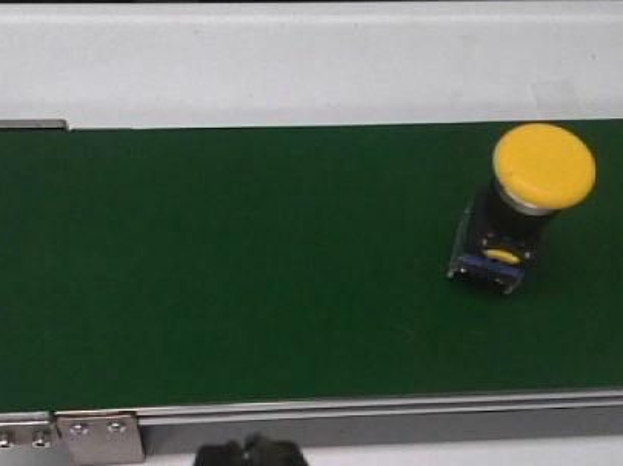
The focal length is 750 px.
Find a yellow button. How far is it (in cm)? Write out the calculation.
Position in the image: (543, 163)
Edge pixels: (494, 166), (594, 166)
Size in the image = 594 - 494 = 100 px
True size ~ 3.8 cm
Depth = focal length * true size / size in the image = 750 * 3.8 / 100 = 28.5 cm
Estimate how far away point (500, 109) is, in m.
0.488
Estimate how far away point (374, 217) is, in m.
0.364
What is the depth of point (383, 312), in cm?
34.0
